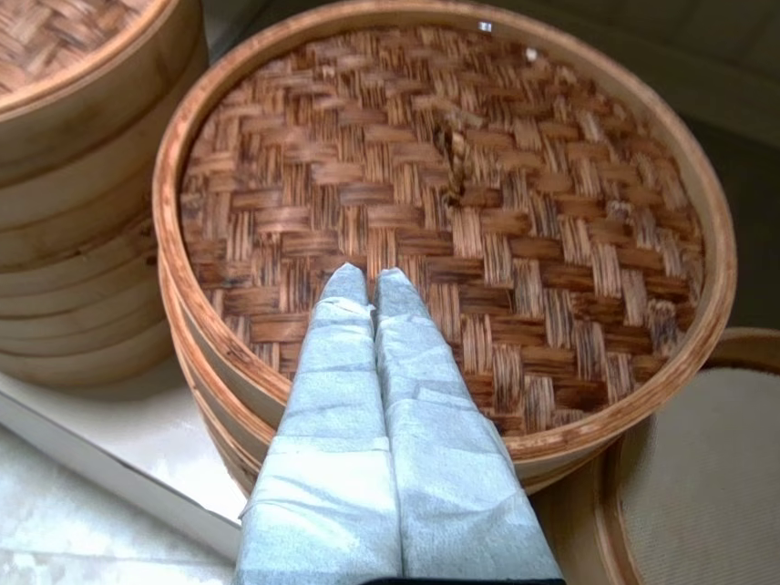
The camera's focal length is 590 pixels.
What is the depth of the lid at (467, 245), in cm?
26.7
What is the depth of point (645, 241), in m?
0.28
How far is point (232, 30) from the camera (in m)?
0.69
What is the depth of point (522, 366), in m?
0.24
